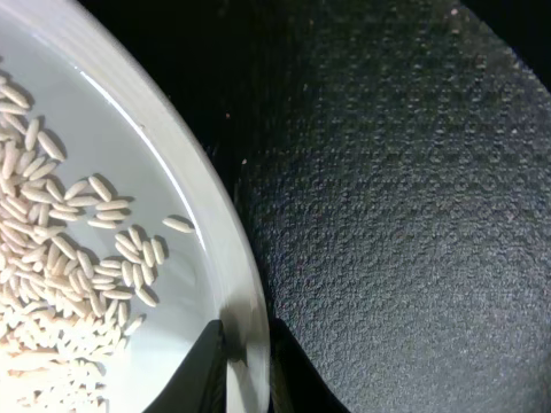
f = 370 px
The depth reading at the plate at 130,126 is 81 millimetres.
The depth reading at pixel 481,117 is 88 millimetres.
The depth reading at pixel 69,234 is 84 millimetres.
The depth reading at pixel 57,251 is 84 millimetres.
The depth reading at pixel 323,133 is 87 millimetres.
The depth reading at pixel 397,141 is 89 millimetres.
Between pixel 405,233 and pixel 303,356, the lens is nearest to pixel 303,356.
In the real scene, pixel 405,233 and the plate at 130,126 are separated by 71 millimetres, point to point.
